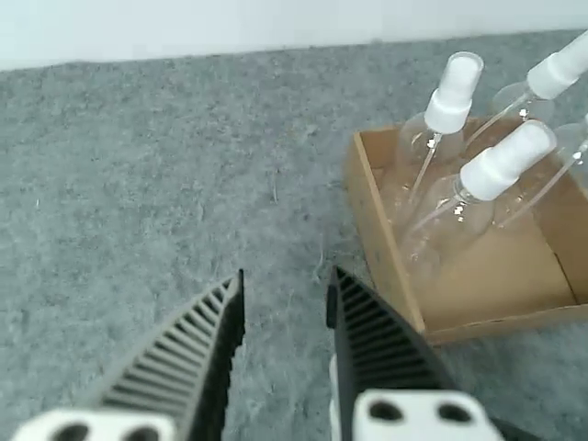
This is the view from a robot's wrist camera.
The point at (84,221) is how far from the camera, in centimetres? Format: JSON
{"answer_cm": 31.3}
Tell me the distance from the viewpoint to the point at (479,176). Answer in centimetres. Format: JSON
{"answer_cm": 19.9}
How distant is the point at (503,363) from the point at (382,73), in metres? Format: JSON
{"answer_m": 0.260}
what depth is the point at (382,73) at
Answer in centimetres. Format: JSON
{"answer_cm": 38.1}
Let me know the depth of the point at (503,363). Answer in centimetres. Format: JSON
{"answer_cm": 26.3}
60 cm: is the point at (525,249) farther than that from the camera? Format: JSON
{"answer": false}
